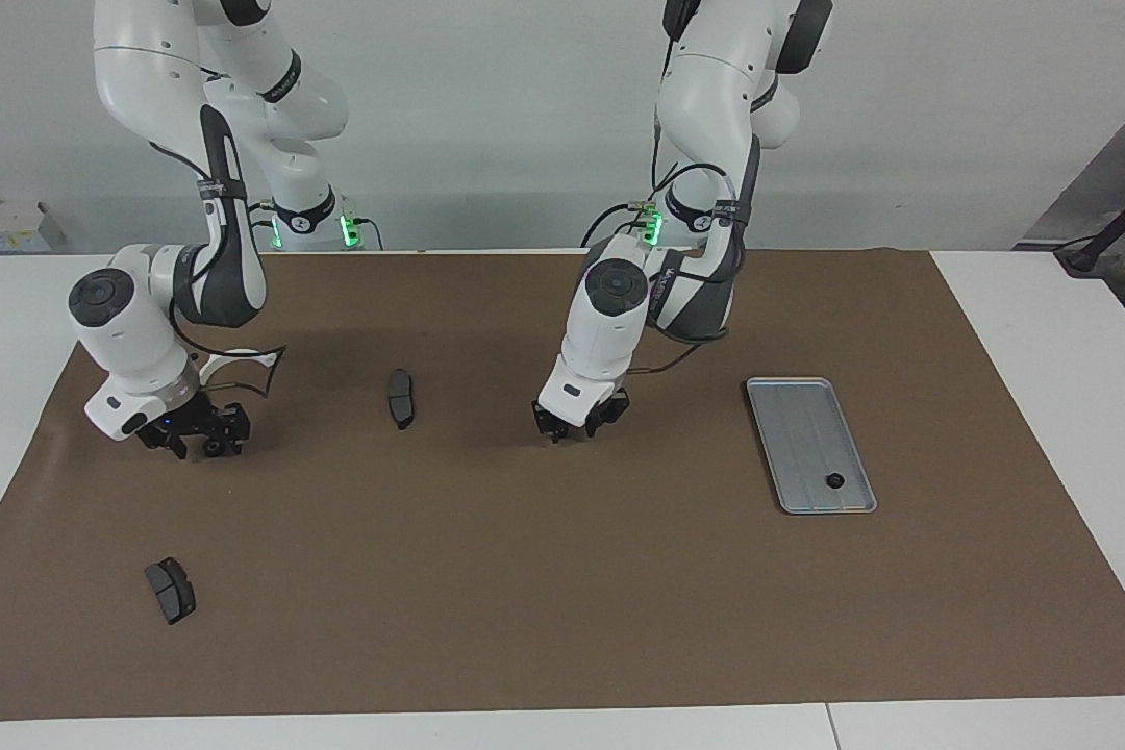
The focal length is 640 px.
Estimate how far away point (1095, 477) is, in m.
0.989
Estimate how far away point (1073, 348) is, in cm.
113.8
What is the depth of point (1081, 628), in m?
0.857
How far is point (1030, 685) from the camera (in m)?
0.811
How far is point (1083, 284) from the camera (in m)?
1.237
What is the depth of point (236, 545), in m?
0.895
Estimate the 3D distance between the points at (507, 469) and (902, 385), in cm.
68.5
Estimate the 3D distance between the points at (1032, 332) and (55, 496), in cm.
164.3
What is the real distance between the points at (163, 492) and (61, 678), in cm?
25.5
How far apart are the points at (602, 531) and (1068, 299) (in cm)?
103.7
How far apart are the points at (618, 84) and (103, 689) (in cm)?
162.5
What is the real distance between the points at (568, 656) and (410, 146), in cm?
141.8
